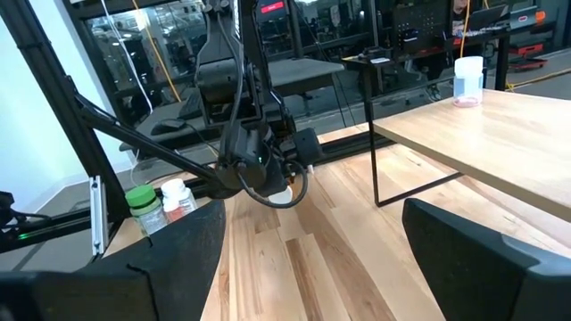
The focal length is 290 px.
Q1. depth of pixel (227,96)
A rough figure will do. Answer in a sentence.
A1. The camera is 32 centimetres from pixel (227,96).

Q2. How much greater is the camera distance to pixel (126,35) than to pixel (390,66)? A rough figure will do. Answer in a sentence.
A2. The gap is 95 centimetres.

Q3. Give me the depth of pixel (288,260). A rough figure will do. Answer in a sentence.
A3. It's 40 centimetres away.

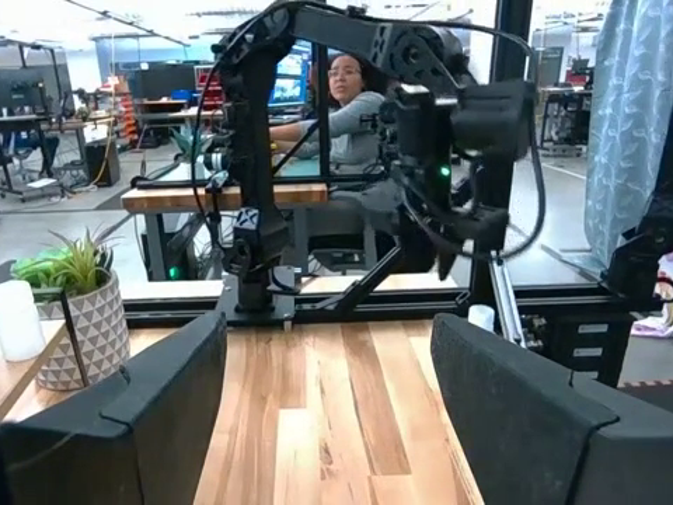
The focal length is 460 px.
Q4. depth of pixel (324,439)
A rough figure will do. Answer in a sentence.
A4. The camera is 49 centimetres from pixel (324,439).

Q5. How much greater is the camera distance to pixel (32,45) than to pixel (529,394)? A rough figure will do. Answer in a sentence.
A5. The gap is 448 centimetres.

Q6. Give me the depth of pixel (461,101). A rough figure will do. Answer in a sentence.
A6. It's 49 centimetres away.

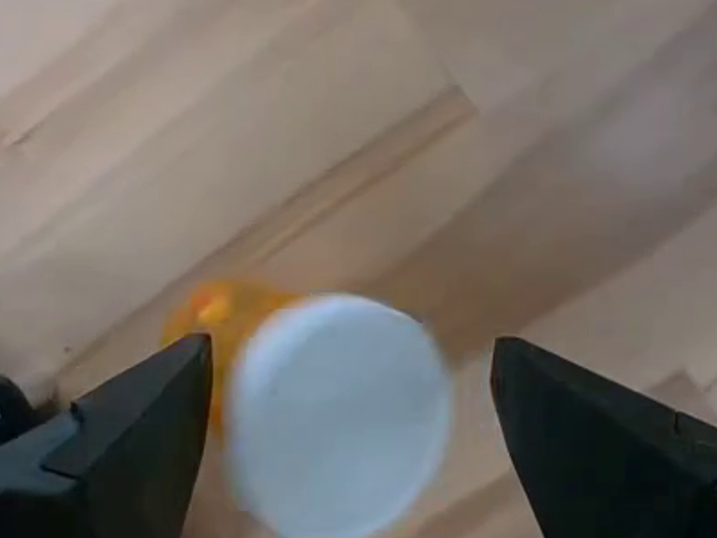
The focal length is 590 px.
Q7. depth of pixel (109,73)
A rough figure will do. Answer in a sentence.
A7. The camera is 19 centimetres from pixel (109,73).

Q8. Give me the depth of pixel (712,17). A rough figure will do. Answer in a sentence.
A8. It's 19 centimetres away.

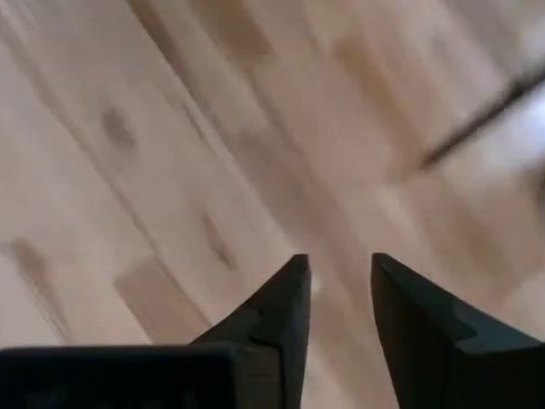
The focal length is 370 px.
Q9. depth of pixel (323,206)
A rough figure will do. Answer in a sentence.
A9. The camera is 32 centimetres from pixel (323,206).

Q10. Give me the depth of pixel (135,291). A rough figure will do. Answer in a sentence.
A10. It's 30 centimetres away.

